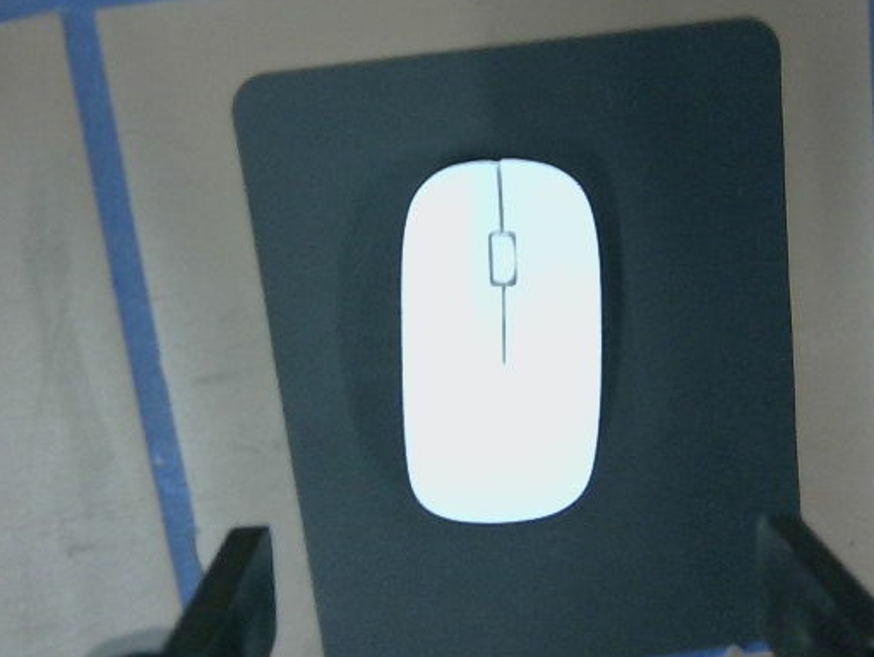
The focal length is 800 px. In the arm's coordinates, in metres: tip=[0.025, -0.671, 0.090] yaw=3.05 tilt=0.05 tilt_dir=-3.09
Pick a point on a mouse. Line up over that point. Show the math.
Mouse: at (502, 323)
Spot straight below the gripper: (476, 412)
Error right in the image ~ 0.009 m
Error up in the image ~ 0.027 m
Image right, in the arm's axes = (cos(yaw), sin(yaw)) = (cos(3.05), sin(3.05)) = (-0.996, 0.091)
Image up, in the arm's axes = (-sin(yaw), cos(yaw)) = (-0.091, -0.996)
Move = error right * image right + error up * image up = 0.009 * (-0.996, 0.091) + 0.027 * (-0.091, -0.996) = (-0.011, -0.026) m
Goal = tip + move = (0.025, -0.671) + (-0.011, -0.026) = (0.014, -0.697) m
Length of the move = sqrt((-0.011)**2 + (-0.026)**2) = 0.028 m
Lined up before the move (within 0.02 m)? 0.028 >= 0.02, so no
